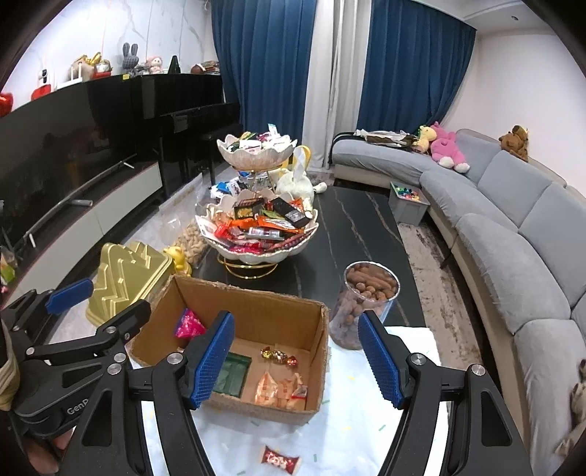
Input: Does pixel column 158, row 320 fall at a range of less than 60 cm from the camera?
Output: yes
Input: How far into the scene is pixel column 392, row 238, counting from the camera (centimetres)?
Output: 69.5 cm
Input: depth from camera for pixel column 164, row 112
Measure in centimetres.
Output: 137.2 cm
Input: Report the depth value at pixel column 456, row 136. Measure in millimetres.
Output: 1812 mm
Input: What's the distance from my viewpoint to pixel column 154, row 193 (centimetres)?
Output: 140.1 cm
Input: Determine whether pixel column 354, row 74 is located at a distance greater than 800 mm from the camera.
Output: yes
